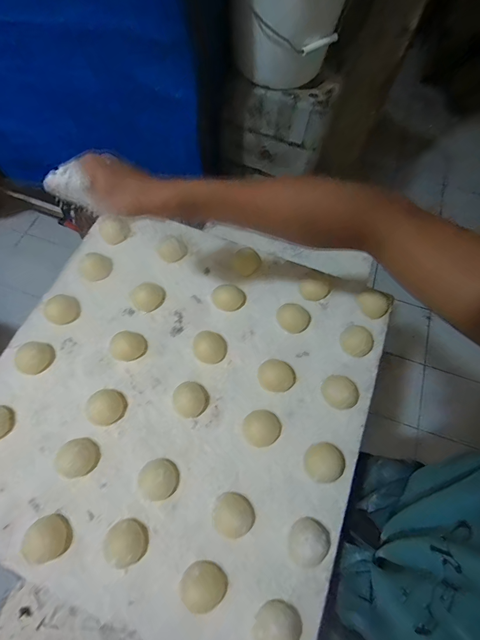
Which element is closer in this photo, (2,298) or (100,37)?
(100,37)

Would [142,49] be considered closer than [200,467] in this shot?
No

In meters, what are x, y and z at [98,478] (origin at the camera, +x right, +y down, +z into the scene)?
(-0.198, 0.222, 0.437)

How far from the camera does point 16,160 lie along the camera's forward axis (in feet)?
2.812

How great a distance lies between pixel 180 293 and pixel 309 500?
37.9 centimetres

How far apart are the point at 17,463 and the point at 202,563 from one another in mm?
295

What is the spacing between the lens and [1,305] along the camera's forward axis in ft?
4.524

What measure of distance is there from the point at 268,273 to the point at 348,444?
0.308m

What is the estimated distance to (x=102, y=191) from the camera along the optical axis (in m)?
0.302

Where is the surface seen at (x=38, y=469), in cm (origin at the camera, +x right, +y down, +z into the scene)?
(-28.6, 21.3, 44.2)

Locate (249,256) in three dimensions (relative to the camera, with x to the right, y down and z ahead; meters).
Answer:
(0.017, -0.116, 0.573)

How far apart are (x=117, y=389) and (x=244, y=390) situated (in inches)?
7.84

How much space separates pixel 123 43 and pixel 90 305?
58.3 cm

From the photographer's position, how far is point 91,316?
53.6 centimetres

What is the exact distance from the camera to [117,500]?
42.9cm

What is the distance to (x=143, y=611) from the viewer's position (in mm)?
382

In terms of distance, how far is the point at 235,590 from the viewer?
1.287 ft

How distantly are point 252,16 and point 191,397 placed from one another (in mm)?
708

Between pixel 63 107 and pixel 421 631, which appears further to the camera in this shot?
pixel 63 107

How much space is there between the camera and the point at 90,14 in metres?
0.641

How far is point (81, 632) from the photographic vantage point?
452mm

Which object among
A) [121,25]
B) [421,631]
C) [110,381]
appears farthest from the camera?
[121,25]

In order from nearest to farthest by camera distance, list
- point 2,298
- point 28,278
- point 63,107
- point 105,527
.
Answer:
point 105,527 → point 63,107 → point 2,298 → point 28,278
